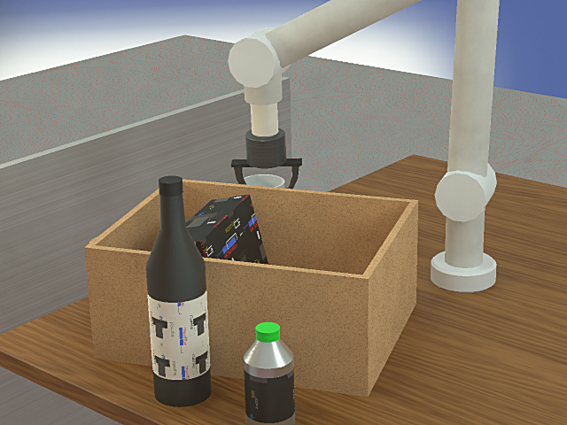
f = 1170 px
Of point (287, 419) and point (57, 185), the one with the larger depth is point (57, 185).
The depth of the bottle at pixel (177, 306) is 4.8 ft.
Point (429, 243) and point (211, 331) differ in depth, and the closer of them is point (211, 331).
Of point (258, 241) and point (201, 308), the shallower in depth is point (201, 308).
Relative to the camera, point (383, 115) sits at a depth of 19.9 ft.
Going straight from the bottle at pixel (177, 306) to point (383, 115) covers 15.3 ft.
